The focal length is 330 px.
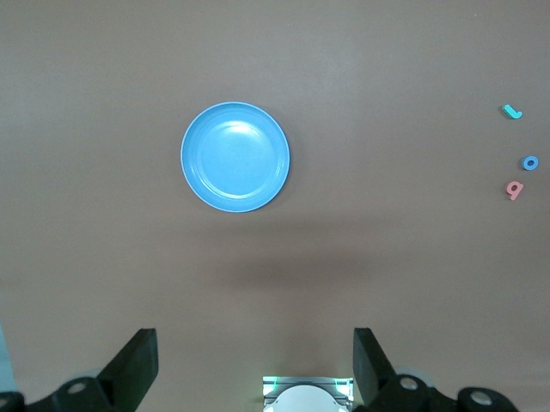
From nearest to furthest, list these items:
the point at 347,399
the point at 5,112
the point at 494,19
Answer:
the point at 494,19, the point at 5,112, the point at 347,399

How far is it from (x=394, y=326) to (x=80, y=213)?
2.223 ft

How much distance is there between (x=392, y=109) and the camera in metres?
0.59

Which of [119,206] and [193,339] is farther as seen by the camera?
[193,339]

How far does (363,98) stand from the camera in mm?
586

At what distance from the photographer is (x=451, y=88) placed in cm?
57.4

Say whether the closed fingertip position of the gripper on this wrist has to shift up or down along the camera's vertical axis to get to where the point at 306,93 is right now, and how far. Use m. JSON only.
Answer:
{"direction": "up", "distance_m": 0.268}

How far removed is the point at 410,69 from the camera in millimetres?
571

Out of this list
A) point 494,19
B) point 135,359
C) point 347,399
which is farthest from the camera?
point 347,399

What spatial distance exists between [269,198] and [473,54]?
1.401 ft

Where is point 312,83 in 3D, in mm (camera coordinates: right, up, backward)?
(61, 223, -586)

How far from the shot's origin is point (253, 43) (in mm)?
577

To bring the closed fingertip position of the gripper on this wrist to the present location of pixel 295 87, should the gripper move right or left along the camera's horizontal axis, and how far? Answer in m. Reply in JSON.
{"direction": "right", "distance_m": 0.041}

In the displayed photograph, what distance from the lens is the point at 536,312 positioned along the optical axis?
0.65m

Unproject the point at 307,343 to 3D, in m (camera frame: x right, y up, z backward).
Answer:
(0.062, -0.282, -0.699)

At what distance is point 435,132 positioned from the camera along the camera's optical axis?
591 millimetres

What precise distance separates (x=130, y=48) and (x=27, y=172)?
32.1 centimetres

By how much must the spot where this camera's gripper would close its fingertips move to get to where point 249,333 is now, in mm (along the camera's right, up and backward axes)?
(-49, -199, -537)

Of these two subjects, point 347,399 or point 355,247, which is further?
point 347,399

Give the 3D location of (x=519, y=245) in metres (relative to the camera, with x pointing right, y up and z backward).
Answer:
(0.459, -0.067, -0.627)

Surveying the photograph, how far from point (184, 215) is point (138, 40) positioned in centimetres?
32.6

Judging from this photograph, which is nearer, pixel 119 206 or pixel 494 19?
pixel 494 19

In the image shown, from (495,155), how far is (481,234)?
5.85 inches

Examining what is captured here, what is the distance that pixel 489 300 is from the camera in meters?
0.65

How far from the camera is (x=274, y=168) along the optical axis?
61.4cm

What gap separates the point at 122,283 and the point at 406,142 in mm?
629

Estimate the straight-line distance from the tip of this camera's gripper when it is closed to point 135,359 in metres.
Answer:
0.06
